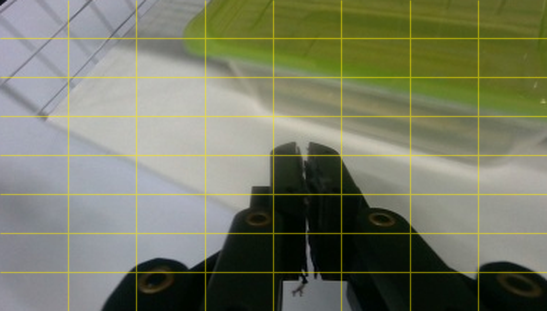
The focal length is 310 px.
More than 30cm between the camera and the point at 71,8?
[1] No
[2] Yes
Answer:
1
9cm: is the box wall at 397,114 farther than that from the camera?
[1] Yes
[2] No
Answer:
1
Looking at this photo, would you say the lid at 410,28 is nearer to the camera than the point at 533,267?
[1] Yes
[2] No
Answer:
2
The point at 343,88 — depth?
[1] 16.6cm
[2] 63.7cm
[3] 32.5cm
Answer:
1
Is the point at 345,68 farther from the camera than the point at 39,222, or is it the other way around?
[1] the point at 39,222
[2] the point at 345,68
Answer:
1
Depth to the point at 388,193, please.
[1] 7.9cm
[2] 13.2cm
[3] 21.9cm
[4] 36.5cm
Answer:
2
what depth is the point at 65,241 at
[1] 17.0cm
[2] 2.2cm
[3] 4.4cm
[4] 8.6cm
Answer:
1
